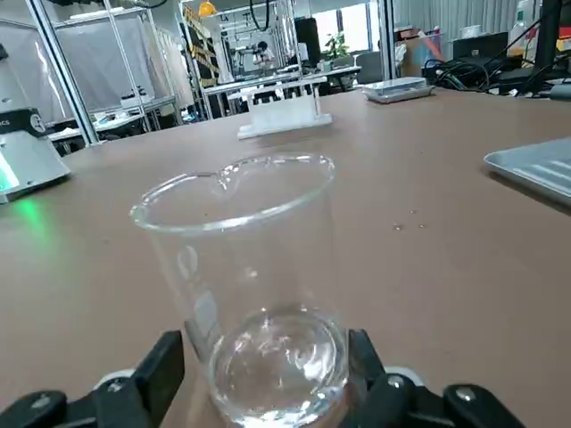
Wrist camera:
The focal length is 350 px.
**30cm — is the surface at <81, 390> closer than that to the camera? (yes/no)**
yes

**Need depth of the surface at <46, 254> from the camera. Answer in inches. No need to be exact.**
The surface at <46, 254> appears at a camera distance of 14in.

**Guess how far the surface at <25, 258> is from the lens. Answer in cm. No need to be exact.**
The surface at <25, 258> appears at a camera distance of 37cm.

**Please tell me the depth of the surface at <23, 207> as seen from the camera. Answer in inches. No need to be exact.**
Measured from the camera, the surface at <23, 207> is 23in away.

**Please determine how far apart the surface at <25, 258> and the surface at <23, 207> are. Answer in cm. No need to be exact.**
The direct distance between the surface at <25, 258> and the surface at <23, 207> works out to 28cm.

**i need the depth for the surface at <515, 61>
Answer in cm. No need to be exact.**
The surface at <515, 61> sits 96cm from the camera.

